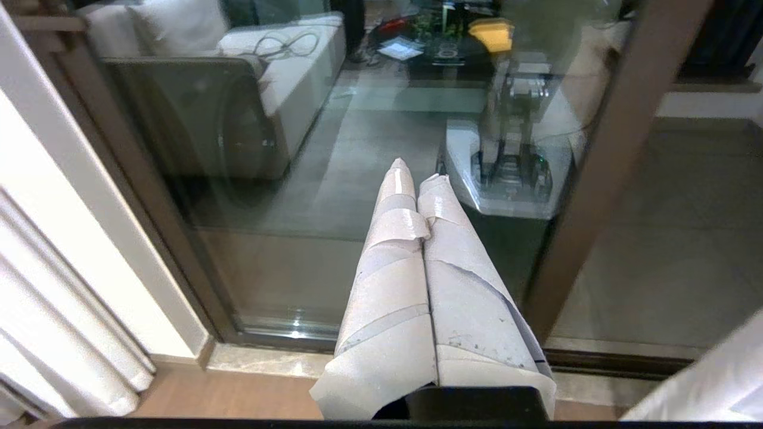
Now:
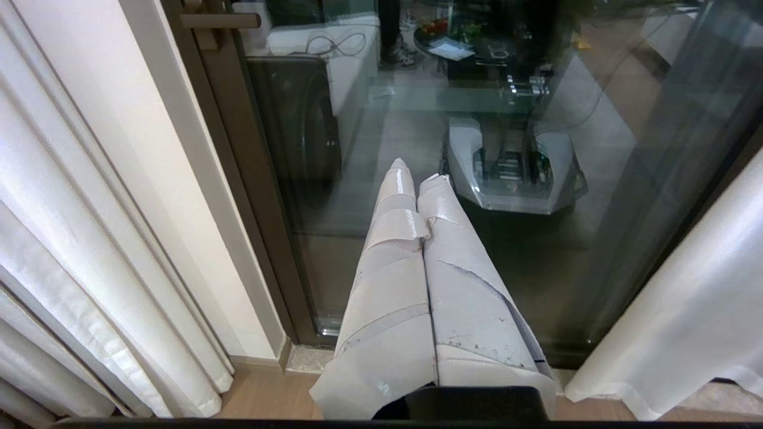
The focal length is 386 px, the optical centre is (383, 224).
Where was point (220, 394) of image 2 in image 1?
[138, 392]
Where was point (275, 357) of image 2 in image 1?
[193, 355]
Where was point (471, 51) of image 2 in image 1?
[420, 51]
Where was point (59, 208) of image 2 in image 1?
out of view
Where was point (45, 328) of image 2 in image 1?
out of view
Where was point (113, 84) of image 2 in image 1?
out of view
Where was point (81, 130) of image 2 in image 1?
out of view
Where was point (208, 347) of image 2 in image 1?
[119, 342]
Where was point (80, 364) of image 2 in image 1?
out of view
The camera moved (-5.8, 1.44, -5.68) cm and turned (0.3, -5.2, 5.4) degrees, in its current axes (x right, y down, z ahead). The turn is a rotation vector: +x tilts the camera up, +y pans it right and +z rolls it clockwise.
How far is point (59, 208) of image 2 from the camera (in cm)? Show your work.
Match in image 1: out of view, so can't triangulate
Depth ~ 61.4 cm
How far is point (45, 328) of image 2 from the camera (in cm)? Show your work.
Match in image 1: out of view, so can't triangulate
Depth ~ 84.6 cm
